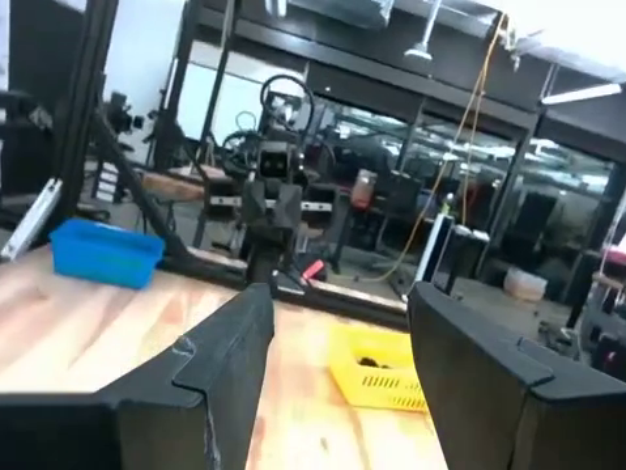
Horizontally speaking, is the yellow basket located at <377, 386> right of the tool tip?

yes

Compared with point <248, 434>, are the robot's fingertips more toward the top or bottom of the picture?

The robot's fingertips are nearer the top of the picture than point <248, 434>.

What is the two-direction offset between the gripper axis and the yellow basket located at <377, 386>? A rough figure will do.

It's 7 centimeters to the right and 28 centimeters down.

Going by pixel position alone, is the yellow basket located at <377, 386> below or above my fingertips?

In the photo, the yellow basket located at <377, 386> is below the fingertips.

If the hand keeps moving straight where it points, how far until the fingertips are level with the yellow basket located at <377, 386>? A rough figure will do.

Still 30 centimeters.

